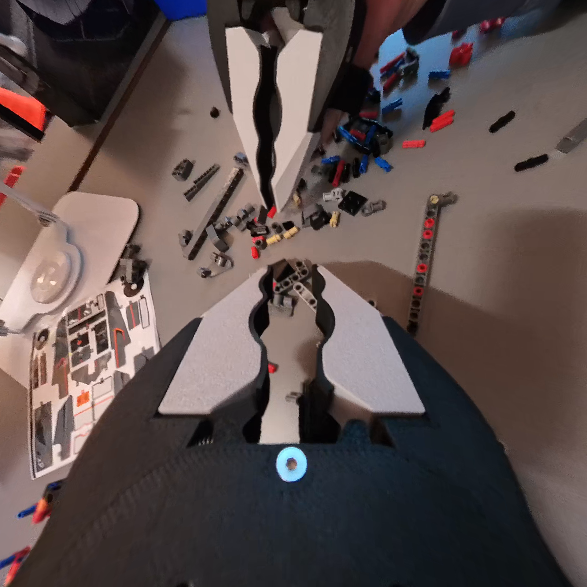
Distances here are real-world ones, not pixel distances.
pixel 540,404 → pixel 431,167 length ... 0.165 m
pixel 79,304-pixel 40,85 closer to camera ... Pixel 79,304
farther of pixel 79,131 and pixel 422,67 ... Pixel 79,131
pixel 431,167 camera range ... 0.184 m
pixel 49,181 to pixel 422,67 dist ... 0.503 m
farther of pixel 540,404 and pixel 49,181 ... Pixel 49,181
